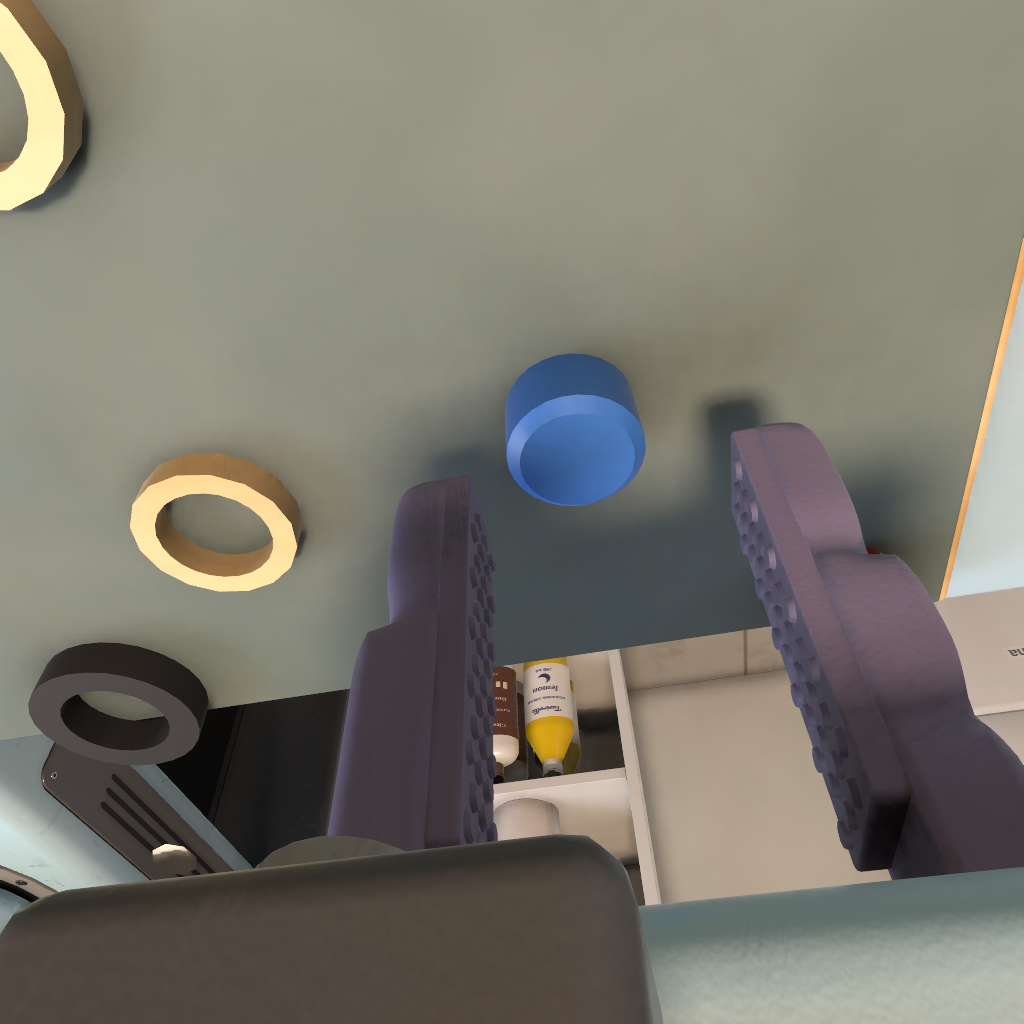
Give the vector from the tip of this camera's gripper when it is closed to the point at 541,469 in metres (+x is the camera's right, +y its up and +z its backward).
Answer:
(0.009, 0.007, -0.005)

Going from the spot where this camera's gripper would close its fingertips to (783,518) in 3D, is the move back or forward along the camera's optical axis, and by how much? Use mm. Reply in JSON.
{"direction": "back", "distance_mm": 24}

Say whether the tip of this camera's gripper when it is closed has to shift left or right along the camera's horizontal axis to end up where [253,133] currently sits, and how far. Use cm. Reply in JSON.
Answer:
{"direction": "left", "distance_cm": 3.0}

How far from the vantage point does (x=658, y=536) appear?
0.505 feet

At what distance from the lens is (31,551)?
0.500 ft

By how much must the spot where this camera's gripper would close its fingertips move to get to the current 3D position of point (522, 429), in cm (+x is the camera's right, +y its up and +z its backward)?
(0.5, 1.3, -0.2)

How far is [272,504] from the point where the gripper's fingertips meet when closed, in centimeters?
4.3

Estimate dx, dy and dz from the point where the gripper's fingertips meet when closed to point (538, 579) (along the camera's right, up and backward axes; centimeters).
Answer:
(0.9, -1.4, -4.2)

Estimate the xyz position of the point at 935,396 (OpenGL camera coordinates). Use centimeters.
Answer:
(7.2, 2.0, -13.4)

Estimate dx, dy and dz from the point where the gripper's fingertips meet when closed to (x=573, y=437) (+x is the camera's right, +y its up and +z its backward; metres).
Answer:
(0.013, 0.012, -0.001)

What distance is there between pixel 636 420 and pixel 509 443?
0.78 inches

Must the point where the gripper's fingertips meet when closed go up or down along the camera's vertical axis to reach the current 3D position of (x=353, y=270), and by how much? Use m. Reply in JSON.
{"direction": "up", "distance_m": 0.036}

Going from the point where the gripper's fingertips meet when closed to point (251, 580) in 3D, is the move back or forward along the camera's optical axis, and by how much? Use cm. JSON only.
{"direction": "forward", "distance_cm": 3.2}

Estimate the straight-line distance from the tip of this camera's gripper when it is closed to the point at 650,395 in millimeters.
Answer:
36

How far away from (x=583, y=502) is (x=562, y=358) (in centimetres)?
2.3

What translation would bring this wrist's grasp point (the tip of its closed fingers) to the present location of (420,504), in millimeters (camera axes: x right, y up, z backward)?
(-9, 1, 9)

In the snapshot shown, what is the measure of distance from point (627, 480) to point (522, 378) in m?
0.024

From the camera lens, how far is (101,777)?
0.418 metres

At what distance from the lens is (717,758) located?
5.031ft

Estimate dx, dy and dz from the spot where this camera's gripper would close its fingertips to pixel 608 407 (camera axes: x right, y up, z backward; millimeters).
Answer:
(18, 16, 1)
